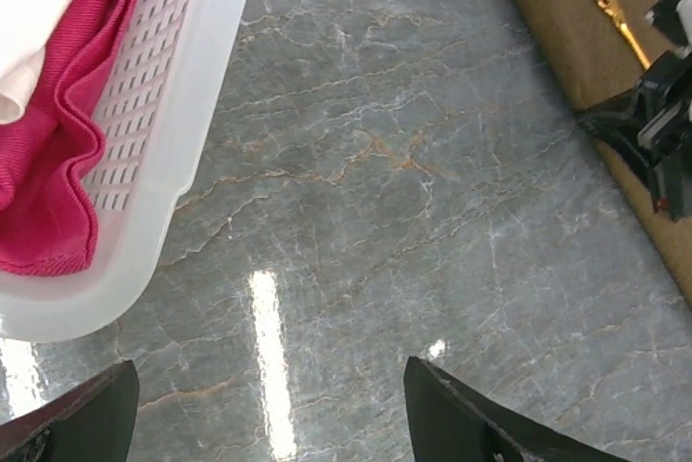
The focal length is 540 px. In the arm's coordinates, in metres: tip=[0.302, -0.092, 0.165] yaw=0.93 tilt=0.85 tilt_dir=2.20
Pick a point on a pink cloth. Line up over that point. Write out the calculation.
Pink cloth: at (11, 209)
Where the gripper would land: (184, 319)
Offset right in the picture ≈ -0.079 m
Offset up in the picture ≈ 0.054 m
Picture right, in the arm's axes = (cos(yaw), sin(yaw)) = (cos(0.93), sin(0.93)) = (0.598, 0.802)
Picture up, in the arm's axes = (-sin(yaw), cos(yaw)) = (-0.802, 0.598)
Move = offset right × picture right + offset up × picture up = -0.079 × (0.598, 0.802) + 0.054 × (-0.802, 0.598) = (-0.091, -0.031) m
New position = tip + move = (0.302, -0.092) + (-0.091, -0.031) = (0.211, -0.123) m
Distance to move = √((-0.091)² + (-0.031)²) = 0.096 m
Lined up before the move (within 0.02 m)? 0.096 ≥ 0.02, so no
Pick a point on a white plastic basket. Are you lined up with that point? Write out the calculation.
White plastic basket: at (155, 108)
Where the gripper would land: (184, 319)
Offset right in the picture ≈ -0.023 m
Offset up in the picture ≈ 0.085 m
Picture right, in the arm's axes = (cos(yaw), sin(yaw)) = (cos(0.93), sin(0.93)) = (0.598, 0.802)
Picture up, in the arm's axes = (-sin(yaw), cos(yaw)) = (-0.802, 0.598)
Move = offset right × picture right + offset up × picture up = -0.023 × (0.598, 0.802) + 0.085 × (-0.802, 0.598) = (-0.082, 0.032) m
New position = tip + move = (0.302, -0.092) + (-0.082, 0.032) = (0.220, -0.060) m
Distance to move = √((-0.082)² + 0.032²) = 0.088 m
Lined up (within 0.02 m)? 0.088 ≥ 0.02, so no
